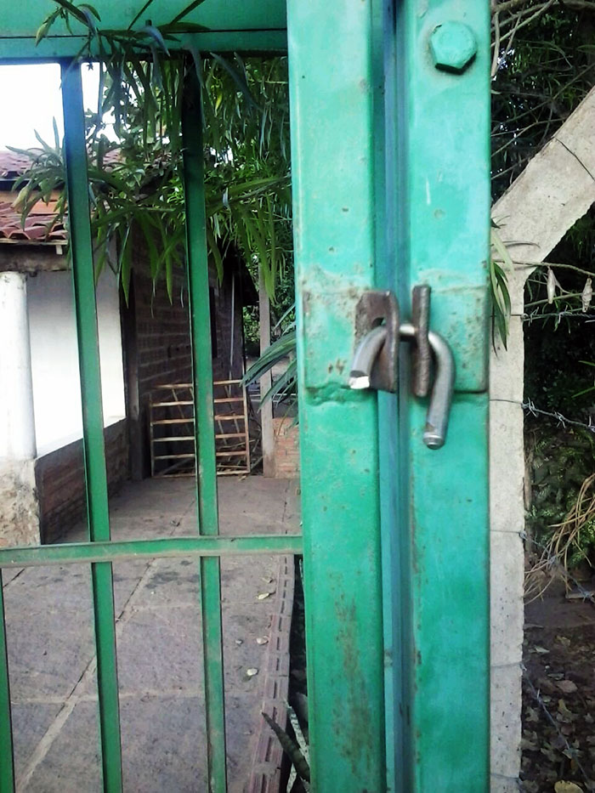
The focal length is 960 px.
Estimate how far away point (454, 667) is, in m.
0.56
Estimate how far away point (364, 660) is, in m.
0.56
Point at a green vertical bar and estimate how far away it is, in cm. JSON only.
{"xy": [93, 424], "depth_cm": 67.1}
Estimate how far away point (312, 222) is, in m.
0.56
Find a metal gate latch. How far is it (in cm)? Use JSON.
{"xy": [387, 354], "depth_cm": 54.9}
